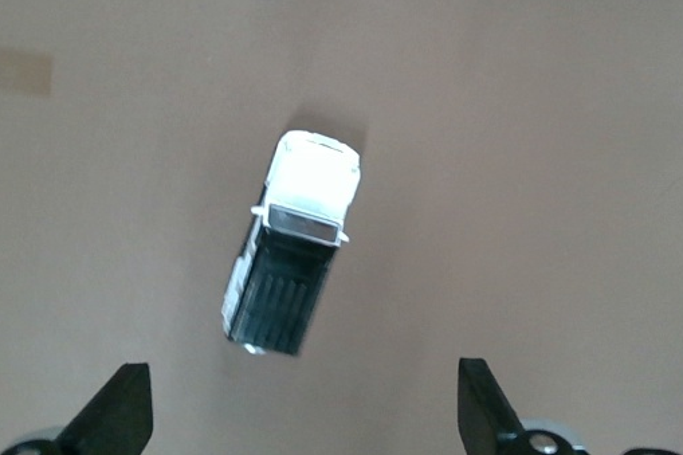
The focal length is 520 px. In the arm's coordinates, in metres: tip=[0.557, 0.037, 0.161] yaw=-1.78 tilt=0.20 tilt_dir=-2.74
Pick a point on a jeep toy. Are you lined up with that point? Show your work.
Jeep toy: pixel (291, 240)
Where the gripper would land: (293, 232)
Error right in the picture ≈ -0.002 m
Error up in the picture ≈ -0.005 m
Picture right, in the arm's axes = (cos(yaw), sin(yaw)) = (cos(-1.78), sin(-1.78)) = (-0.208, -0.978)
Picture up, in the arm's axes = (-sin(yaw), cos(yaw)) = (0.978, -0.208)
Move = error right × picture right + error up × picture up = -0.002 × (-0.208, -0.978) + (-0.005) × (0.978, -0.208) = (-0.004, 0.003) m
Target = tip + move = (0.557, 0.037) + (-0.004, 0.003) = (0.553, 0.040) m
Length of the move = √((-0.004)² + 0.003²) = 0.005 m
Lined up (within 0.02 m)? 0.005 < 0.02, so yes
